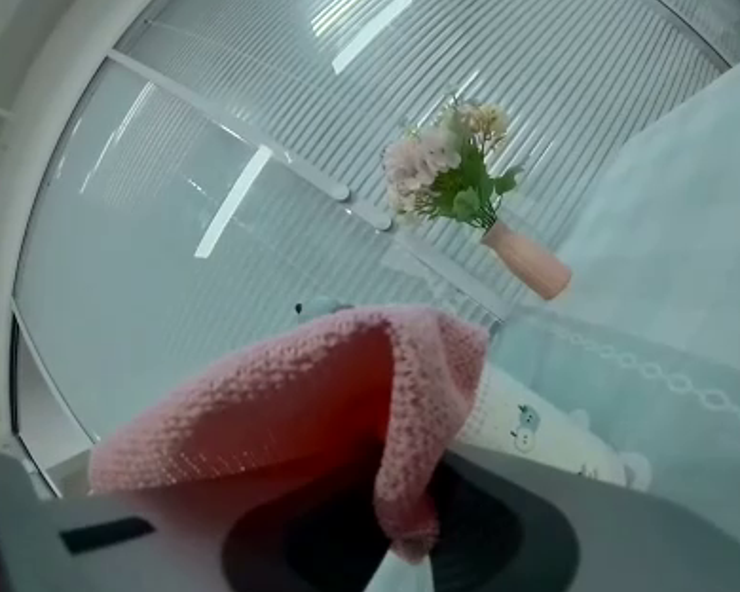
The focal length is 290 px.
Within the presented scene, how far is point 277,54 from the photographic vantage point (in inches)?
21.82

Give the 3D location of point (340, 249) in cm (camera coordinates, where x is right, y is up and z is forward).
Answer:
(-5.7, 8.9, 54.6)

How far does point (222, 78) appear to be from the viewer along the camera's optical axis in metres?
0.586

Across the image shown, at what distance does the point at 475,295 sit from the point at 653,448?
0.396m

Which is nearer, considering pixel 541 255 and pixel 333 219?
pixel 541 255

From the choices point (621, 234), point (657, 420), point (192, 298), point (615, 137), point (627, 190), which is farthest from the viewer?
point (192, 298)

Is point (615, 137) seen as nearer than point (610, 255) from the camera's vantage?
No

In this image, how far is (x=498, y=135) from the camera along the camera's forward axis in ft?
0.957

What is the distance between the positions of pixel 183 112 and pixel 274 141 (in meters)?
0.330

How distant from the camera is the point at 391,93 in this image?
505mm

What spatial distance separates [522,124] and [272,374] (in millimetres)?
607

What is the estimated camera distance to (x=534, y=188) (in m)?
0.459

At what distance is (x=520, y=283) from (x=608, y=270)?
0.720ft

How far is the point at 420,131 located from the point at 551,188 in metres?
0.314

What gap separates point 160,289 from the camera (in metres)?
0.634

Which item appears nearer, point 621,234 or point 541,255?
point 621,234

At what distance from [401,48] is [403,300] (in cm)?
53.9

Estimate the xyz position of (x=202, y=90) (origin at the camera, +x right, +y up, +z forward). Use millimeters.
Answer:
(-442, 519, 599)

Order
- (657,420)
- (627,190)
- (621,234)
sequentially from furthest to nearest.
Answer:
(627,190), (621,234), (657,420)

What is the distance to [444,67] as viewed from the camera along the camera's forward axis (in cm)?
48.1

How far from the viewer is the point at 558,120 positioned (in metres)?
0.438

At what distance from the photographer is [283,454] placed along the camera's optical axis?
0.088 metres

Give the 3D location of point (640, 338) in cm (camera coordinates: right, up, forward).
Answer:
(19.8, -3.2, 15.5)
